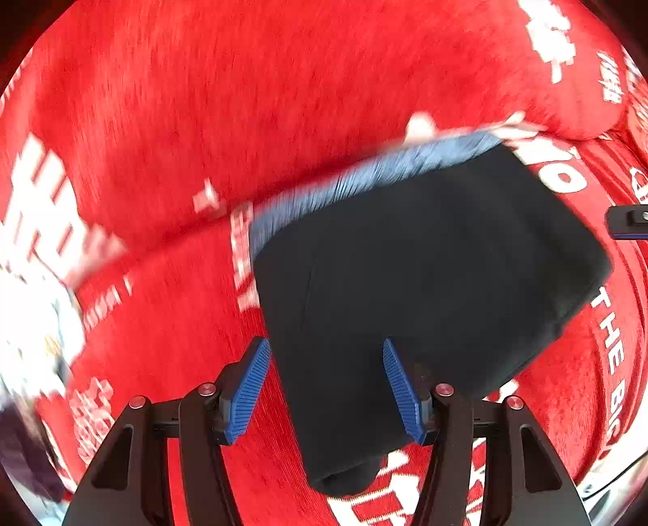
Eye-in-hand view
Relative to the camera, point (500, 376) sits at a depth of 11.1 cm.
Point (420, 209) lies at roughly 16.8 cm from the camera.
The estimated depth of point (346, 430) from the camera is 11.5 cm.
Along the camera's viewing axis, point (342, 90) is 17.9 cm out.
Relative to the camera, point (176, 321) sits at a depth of 24.7 cm.
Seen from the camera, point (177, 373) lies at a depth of 22.3 cm.
